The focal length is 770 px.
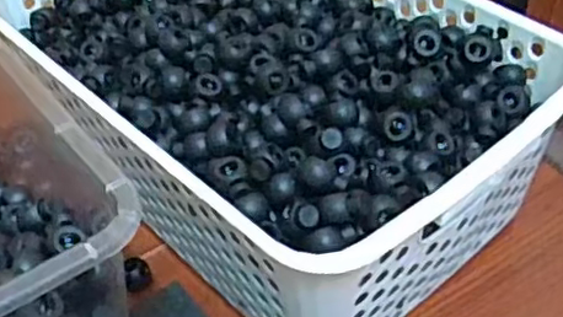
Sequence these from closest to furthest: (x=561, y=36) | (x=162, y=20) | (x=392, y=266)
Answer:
(x=392, y=266) < (x=561, y=36) < (x=162, y=20)

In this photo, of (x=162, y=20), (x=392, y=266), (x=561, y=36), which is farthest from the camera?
(x=162, y=20)

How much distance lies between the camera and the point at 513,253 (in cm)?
44.5

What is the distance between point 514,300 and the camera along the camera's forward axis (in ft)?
1.389

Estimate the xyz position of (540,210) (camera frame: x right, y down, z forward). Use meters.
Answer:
(0.155, 0.031, 0.462)

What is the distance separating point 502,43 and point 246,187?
17.8 cm

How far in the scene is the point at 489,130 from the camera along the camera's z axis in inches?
15.38

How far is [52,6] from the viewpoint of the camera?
0.488 m

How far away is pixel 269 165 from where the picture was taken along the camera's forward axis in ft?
1.162

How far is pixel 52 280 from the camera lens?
25.1 centimetres

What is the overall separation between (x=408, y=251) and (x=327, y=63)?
4.31 inches

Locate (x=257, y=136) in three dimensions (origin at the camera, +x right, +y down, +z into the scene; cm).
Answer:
(-1.2, -1.1, 37.8)

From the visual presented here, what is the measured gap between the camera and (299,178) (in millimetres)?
350

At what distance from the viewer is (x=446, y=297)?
0.422 m

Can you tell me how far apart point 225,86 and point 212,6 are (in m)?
0.085

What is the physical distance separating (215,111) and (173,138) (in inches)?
0.99

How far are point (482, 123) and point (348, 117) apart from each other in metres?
0.071

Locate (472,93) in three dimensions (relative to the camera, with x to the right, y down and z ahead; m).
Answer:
(0.101, -0.034, 0.410)

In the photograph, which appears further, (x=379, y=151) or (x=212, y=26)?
(x=212, y=26)

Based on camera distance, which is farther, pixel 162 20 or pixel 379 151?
pixel 162 20

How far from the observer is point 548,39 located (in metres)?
0.405

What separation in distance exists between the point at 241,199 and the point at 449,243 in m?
0.109
